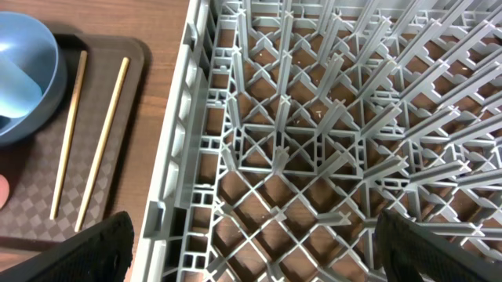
| the small light blue bowl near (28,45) lateral side relative to the gripper | left |
| the small light blue bowl approach-axis distance ahead of gripper | 0.313 m |
